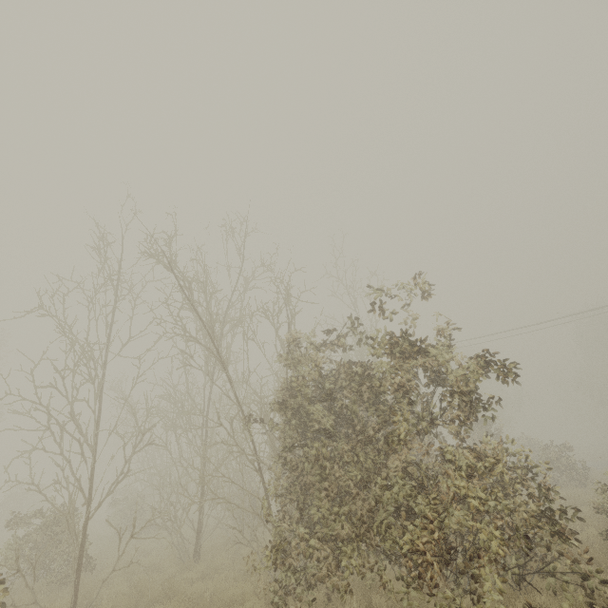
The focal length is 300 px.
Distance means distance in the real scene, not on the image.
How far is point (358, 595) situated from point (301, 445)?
13.0 feet

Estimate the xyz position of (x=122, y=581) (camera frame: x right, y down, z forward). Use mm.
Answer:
(-5788, 8841, 9672)

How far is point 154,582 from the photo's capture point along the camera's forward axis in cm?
984

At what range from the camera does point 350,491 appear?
6984mm

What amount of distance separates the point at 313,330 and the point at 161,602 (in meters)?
8.30

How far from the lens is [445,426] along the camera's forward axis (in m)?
5.37

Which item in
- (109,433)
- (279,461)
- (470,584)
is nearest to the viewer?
(470,584)

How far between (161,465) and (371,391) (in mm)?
20569

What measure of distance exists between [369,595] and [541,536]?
3.85 metres

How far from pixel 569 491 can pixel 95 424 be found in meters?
21.6

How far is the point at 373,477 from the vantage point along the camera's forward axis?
6.41 meters

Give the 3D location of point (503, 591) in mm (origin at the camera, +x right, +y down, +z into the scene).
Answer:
(2870, 4125, 4363)

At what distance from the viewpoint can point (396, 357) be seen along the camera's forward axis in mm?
6230

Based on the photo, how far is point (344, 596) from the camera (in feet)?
17.9

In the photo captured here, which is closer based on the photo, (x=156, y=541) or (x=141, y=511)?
(x=156, y=541)

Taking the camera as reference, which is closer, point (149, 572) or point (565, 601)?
point (565, 601)

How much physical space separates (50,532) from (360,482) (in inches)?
439

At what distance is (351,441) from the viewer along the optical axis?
707 centimetres

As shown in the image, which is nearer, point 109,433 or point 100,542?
point 109,433

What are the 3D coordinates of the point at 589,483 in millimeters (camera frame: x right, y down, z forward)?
(16844, 10566, 17938)

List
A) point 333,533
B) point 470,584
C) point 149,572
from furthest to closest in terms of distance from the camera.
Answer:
point 149,572 > point 333,533 > point 470,584

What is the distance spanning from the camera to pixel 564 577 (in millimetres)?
5480

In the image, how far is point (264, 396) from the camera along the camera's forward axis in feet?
30.4
